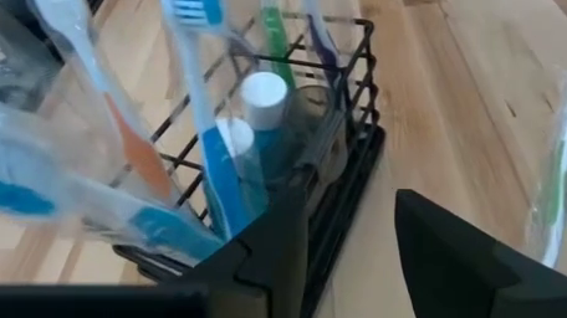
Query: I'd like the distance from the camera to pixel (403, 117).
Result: 296 mm.
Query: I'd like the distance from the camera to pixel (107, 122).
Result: 159 mm.
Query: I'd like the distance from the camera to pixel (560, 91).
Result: 278 mm.
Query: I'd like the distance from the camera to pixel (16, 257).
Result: 294 mm.
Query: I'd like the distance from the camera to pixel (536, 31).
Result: 322 mm.
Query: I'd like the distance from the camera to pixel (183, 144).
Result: 329 mm.
